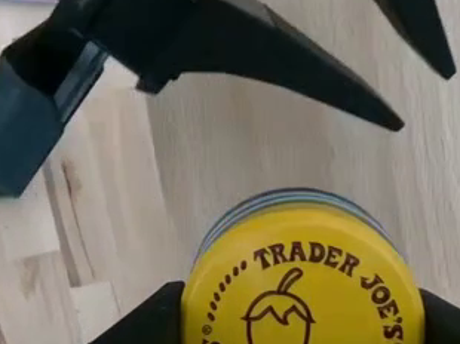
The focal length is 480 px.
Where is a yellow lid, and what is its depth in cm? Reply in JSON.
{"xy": [303, 312], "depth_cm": 8.8}
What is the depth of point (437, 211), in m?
0.20
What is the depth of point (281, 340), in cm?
8.9
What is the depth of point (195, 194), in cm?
21.1
